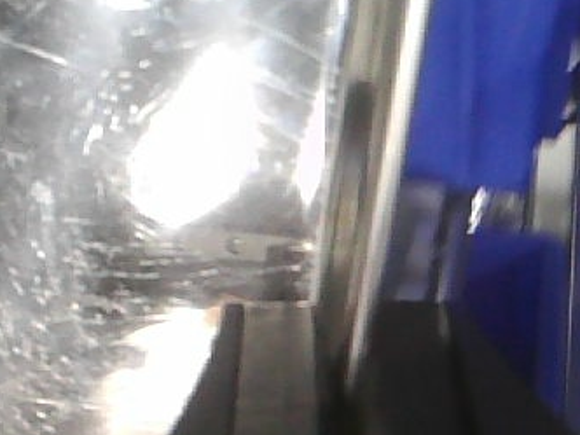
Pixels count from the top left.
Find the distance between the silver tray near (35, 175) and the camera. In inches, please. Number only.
6.3

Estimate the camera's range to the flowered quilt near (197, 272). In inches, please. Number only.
Not visible.

